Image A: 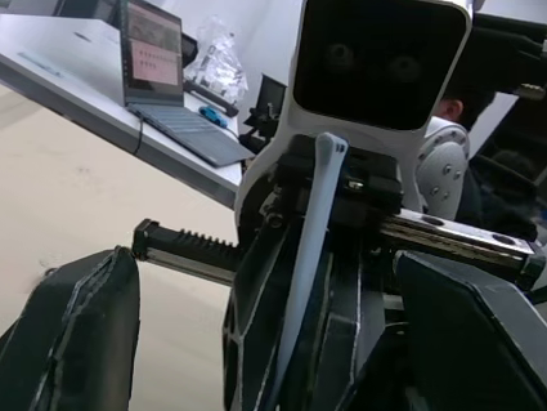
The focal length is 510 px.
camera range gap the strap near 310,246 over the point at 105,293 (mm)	25
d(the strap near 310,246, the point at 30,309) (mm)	51
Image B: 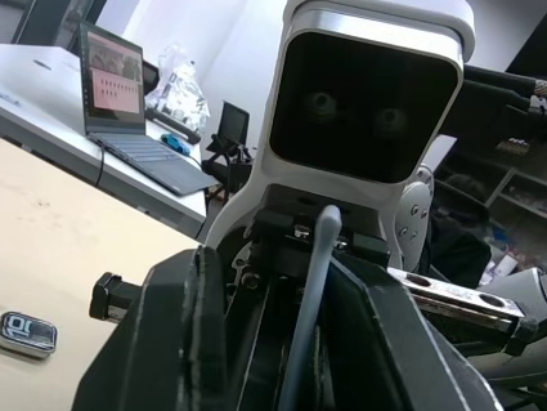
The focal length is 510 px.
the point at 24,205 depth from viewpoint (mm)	569
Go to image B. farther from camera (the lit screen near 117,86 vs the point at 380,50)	lit screen near 117,86
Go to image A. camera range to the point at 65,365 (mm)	57
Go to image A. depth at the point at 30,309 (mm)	65
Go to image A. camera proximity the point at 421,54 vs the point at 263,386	point at 263,386
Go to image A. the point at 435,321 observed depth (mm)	85
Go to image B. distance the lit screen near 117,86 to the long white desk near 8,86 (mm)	218
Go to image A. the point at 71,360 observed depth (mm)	58
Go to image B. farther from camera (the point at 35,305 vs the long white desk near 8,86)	long white desk near 8,86
